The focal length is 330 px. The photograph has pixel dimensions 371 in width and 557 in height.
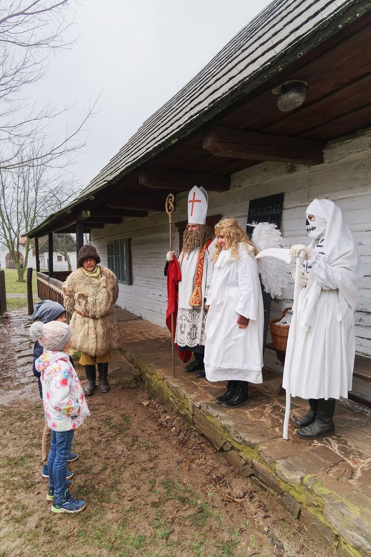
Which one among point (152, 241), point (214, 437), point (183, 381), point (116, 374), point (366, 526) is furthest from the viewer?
point (152, 241)

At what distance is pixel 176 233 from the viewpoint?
649 cm

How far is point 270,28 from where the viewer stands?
3891mm

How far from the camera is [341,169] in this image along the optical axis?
10.7ft

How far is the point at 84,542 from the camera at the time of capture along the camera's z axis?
7.09 feet

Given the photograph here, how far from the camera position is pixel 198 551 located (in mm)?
2082

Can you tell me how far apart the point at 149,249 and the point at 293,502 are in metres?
6.32

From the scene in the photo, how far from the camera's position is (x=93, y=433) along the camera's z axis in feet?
11.6

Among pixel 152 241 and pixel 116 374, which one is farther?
pixel 152 241

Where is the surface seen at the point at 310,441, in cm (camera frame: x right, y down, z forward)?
(97, 128, 257)

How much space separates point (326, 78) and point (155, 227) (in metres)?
5.62

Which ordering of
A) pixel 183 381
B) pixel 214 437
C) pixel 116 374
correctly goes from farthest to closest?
pixel 116 374 > pixel 183 381 > pixel 214 437

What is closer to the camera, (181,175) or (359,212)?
(359,212)

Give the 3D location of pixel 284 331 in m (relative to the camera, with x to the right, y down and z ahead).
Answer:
(0.96, 0.52, 3.21)

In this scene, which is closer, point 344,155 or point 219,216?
point 344,155

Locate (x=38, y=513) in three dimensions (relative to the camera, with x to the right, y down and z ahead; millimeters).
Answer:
(-1083, 1731, 2424)

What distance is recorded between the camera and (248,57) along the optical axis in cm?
333

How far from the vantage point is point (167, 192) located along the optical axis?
586 centimetres

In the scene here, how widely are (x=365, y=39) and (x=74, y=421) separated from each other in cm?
298

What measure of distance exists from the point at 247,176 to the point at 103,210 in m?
3.23

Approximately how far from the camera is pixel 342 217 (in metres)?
2.51

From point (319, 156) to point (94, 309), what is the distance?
3064 mm

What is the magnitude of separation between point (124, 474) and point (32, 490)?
29.0 inches
